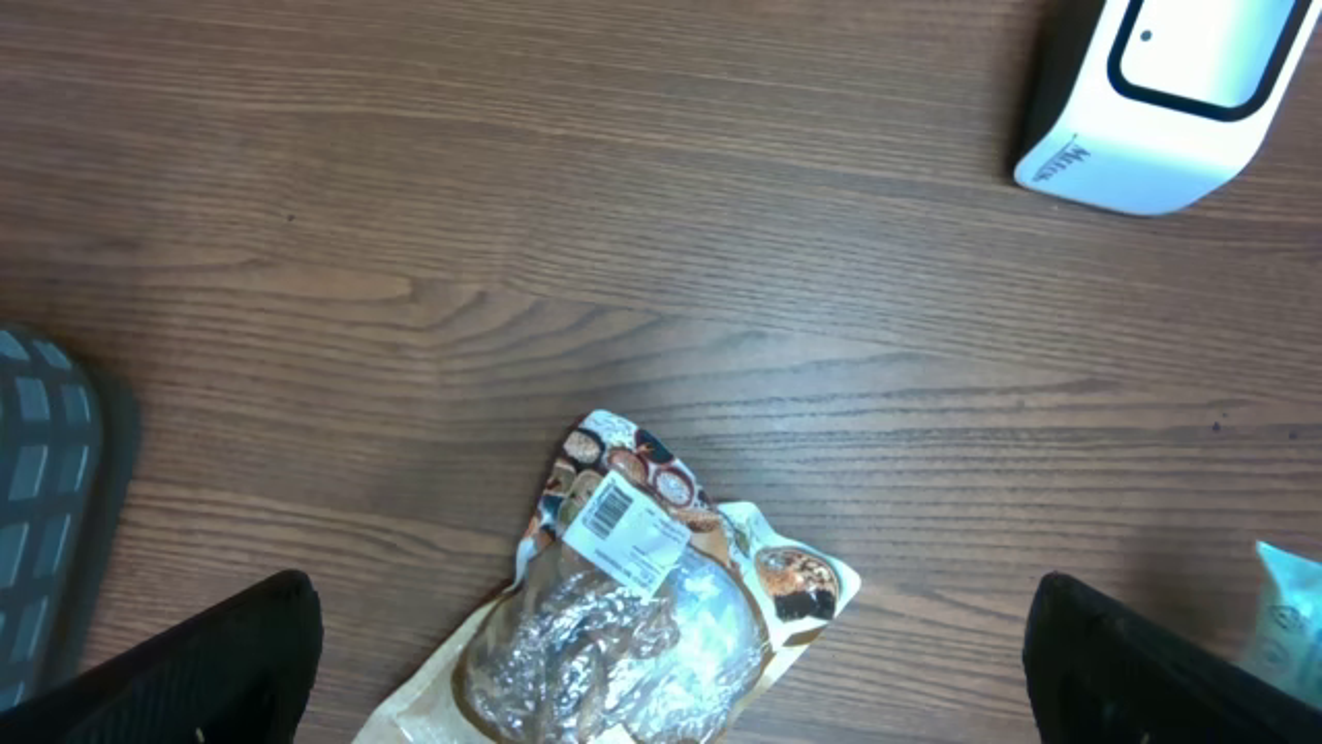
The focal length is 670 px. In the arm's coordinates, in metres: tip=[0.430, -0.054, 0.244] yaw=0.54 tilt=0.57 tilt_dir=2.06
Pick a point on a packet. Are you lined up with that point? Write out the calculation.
Packet: pixel (664, 608)
Where the gripper would land: (646, 498)
Offset right in the image ≈ 0.009 m
Offset up in the image ≈ -0.050 m
Image right, in the arm's axes = (cos(yaw), sin(yaw)) = (cos(0.54), sin(0.54)) = (0.858, 0.514)
Image up, in the arm's axes = (-sin(yaw), cos(yaw)) = (-0.514, 0.858)
Move = offset right × image right + offset up × image up = 0.009 × (0.858, 0.514) + (-0.050) × (-0.514, 0.858) = (0.033, -0.038) m
New position = tip + move = (0.430, -0.054) + (0.033, -0.038) = (0.463, -0.092) m
Distance to move = √(0.033² + (-0.038)²) = 0.050 m
Lined up (within 0.02 m)? 0.050 ≥ 0.02, so no
